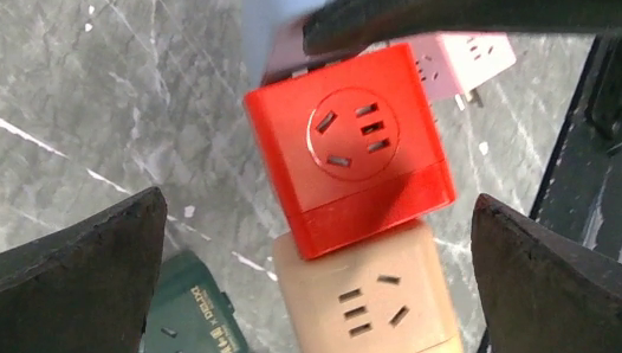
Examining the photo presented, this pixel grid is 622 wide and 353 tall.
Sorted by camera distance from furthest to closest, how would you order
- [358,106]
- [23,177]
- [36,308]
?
[23,177]
[358,106]
[36,308]

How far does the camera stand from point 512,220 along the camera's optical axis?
4.54 inches

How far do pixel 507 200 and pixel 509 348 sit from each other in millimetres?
339

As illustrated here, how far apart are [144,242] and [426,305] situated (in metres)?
0.098

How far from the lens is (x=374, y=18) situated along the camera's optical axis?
89mm

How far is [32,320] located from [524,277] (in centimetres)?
9.2

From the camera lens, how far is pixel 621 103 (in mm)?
484

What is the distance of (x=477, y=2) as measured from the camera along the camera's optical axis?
3.97 inches

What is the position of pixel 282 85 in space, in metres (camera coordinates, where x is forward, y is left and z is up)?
(0.162, 0.009, 0.029)

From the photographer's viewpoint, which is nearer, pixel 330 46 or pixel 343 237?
pixel 330 46

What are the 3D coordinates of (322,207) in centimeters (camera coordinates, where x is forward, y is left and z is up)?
(17.0, -0.4, -1.0)

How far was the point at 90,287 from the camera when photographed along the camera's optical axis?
0.106 m

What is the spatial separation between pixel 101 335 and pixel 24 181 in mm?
203

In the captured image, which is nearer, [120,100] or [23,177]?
[23,177]

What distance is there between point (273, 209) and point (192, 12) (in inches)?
5.35

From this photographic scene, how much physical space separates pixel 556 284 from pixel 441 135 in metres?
0.321

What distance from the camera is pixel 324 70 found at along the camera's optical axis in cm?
16.2

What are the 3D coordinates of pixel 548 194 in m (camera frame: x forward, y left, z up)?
(0.448, -0.213, -0.016)

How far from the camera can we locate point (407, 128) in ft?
0.554

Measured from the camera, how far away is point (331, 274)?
175mm

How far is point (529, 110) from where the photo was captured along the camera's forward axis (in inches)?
17.44

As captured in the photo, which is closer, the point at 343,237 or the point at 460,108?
the point at 343,237

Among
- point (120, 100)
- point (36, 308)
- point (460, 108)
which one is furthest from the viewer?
point (460, 108)
